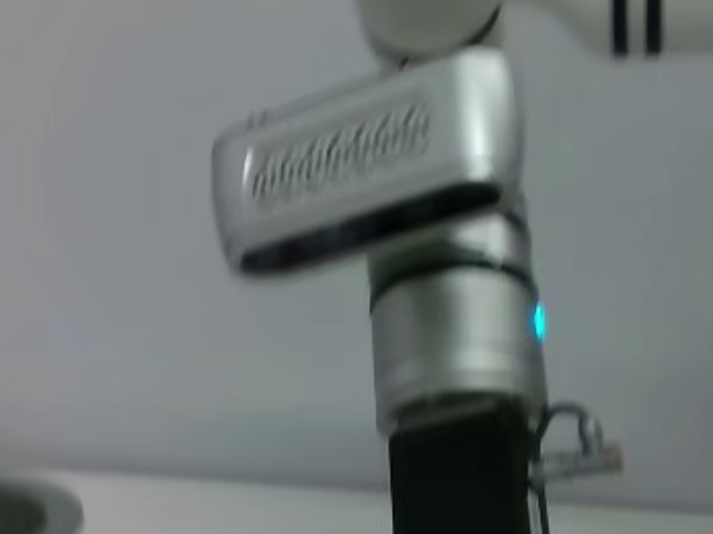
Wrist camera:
Find the depth of point (668,142). I need it in cm. Number only.
81.1
From point (524,60), how far is point (668,142) in cm? Number only.
10.7
how far away is point (524,60) from the camera in this shot
I need it in cm. Number only.
81.6
Is point (155,276) more than 200 centimeters from where the picture was taken?
No
What's the z-distance of point (603,309) from the camera in cm? Number only.
83.7
dist point (603,309) to point (346,452) in cm? Number only.
20.8
